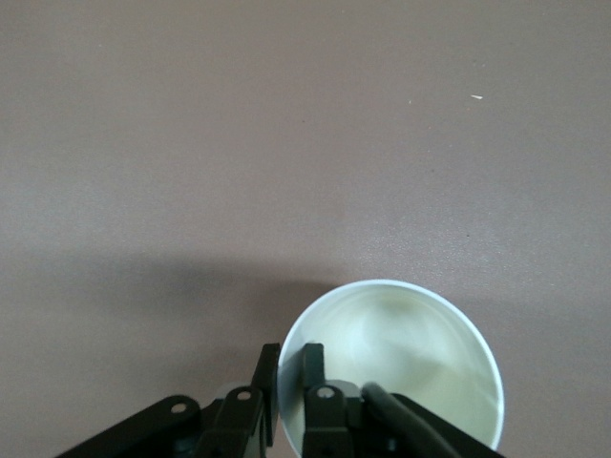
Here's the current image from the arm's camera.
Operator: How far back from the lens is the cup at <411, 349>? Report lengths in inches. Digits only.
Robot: 7.4
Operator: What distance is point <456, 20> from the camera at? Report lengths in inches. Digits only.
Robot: 8.9
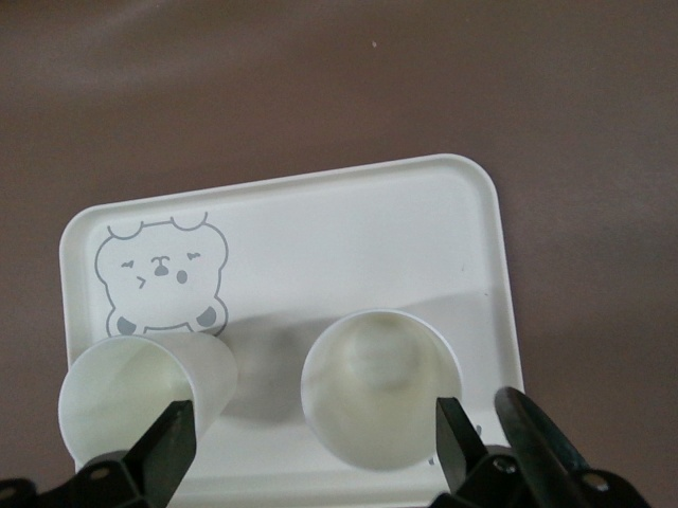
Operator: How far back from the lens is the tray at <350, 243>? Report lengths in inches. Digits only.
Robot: 11.1
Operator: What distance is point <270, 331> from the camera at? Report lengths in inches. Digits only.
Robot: 11.3
